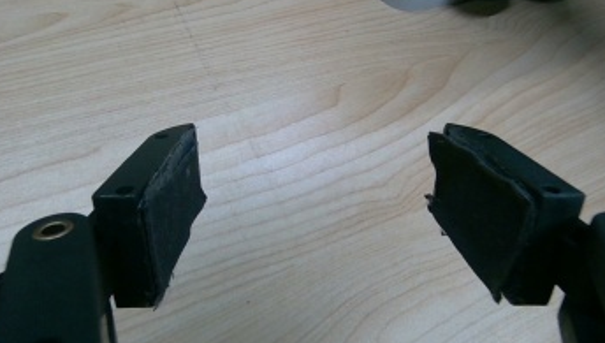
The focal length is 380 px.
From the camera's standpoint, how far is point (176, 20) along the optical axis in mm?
227

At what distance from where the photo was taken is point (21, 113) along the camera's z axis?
0.581ft

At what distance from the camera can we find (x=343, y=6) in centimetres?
26.6

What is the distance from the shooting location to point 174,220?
0.290 feet

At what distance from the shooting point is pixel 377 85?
0.23m

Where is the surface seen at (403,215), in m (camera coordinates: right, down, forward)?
(0.051, 0.022, 0.194)

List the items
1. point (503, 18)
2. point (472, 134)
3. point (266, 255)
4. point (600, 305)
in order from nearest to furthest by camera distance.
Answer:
point (600, 305) < point (472, 134) < point (266, 255) < point (503, 18)

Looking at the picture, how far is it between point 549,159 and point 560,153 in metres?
0.01

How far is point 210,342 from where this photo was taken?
14.8 centimetres

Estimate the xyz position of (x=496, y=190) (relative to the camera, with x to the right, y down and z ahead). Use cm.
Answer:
(4.1, 0.4, 8.2)

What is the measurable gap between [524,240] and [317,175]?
126 millimetres

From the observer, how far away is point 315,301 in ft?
0.54

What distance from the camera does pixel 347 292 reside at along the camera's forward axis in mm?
169

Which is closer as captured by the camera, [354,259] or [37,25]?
[354,259]

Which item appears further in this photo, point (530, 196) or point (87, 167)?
point (87, 167)

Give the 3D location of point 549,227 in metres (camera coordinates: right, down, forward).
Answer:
(0.047, 0.011, 0.074)

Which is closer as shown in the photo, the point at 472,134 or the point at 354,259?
the point at 472,134

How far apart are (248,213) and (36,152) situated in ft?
0.33

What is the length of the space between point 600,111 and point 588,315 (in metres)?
0.26

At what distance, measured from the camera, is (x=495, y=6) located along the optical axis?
30.7 cm

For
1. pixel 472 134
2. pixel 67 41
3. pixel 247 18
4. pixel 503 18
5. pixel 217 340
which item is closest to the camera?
pixel 472 134
